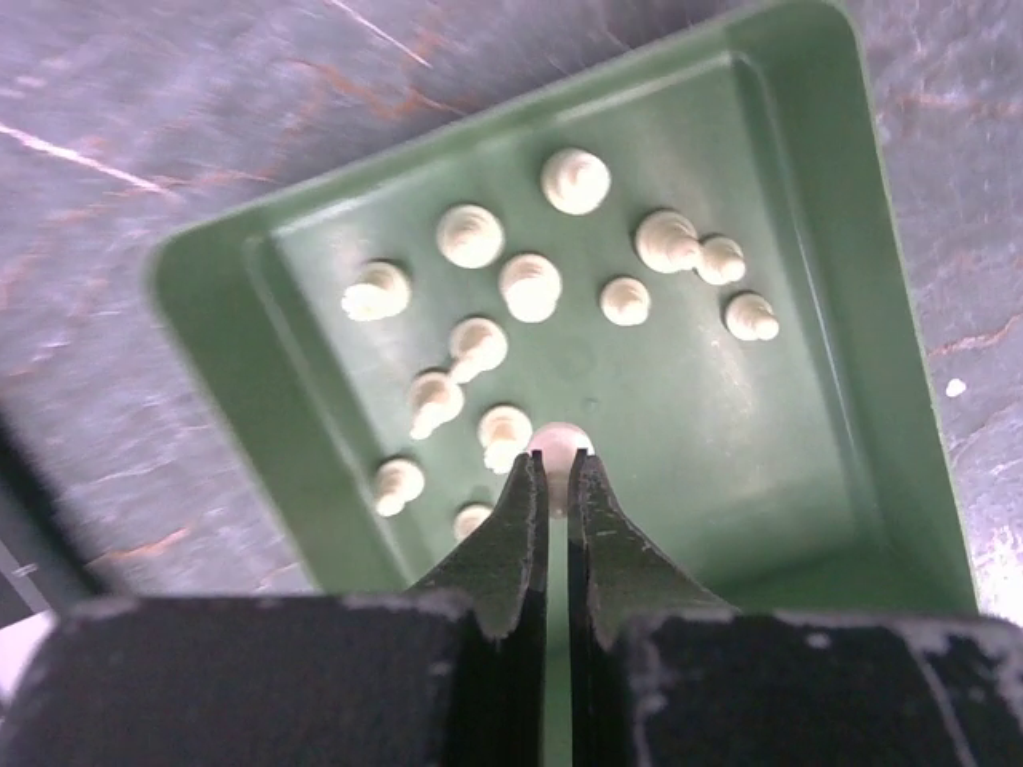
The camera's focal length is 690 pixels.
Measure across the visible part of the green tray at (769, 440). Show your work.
True size ≈ 18.3 cm
Edge pixels: (240, 445), (907, 301)
Size in pixels = sqrt((907 - 240)^2 + (445 - 301)^2) = 682 px
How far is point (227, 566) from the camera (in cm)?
25.4
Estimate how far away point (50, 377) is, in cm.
22.9
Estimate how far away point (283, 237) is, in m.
0.220
